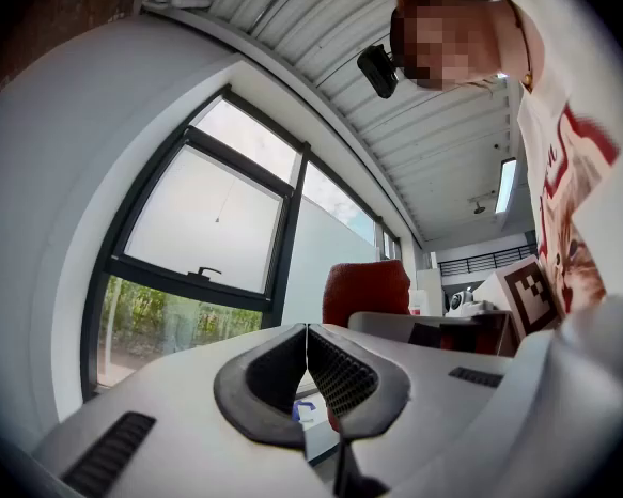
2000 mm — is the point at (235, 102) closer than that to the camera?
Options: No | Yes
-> Yes
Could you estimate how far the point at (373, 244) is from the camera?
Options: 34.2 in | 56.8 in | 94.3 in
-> 94.3 in
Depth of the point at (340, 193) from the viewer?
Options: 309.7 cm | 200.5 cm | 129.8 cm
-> 200.5 cm
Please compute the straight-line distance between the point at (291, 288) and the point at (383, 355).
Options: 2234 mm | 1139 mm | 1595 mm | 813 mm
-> 1139 mm
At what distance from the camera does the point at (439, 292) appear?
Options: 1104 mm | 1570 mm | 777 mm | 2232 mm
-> 2232 mm
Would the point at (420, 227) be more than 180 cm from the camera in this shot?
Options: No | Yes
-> Yes
